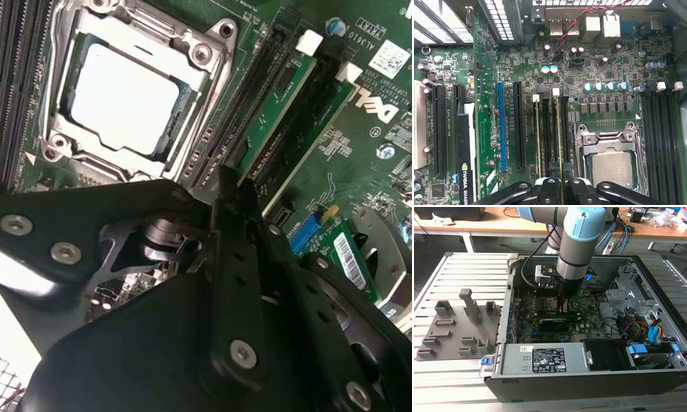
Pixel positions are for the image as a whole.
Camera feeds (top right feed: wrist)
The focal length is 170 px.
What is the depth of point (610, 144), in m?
0.182
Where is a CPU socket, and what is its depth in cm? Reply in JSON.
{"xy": [610, 158], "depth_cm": 18.0}
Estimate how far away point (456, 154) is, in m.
0.172
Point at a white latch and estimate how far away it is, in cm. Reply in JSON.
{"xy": [555, 91], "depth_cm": 16.8}
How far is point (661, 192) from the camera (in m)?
0.186
